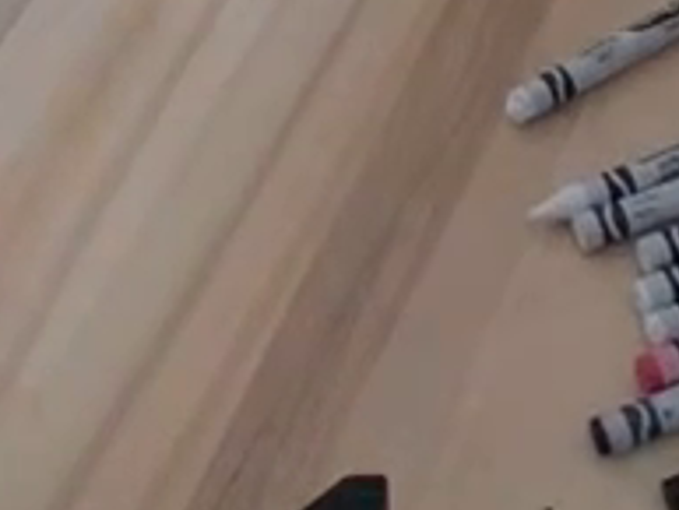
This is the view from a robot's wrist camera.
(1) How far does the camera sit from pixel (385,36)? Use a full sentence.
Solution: The camera is separated from pixel (385,36) by 30.5cm.
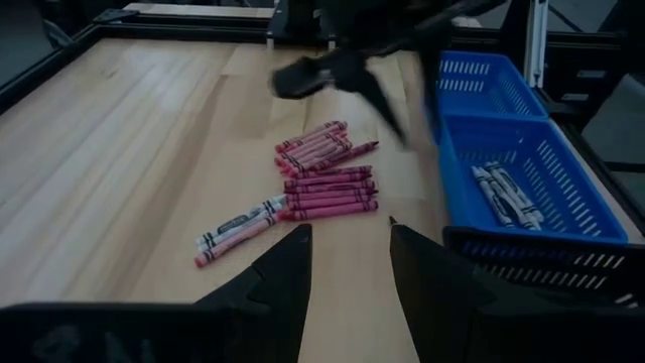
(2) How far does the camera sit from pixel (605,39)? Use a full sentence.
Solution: The camera is separated from pixel (605,39) by 56.2cm.
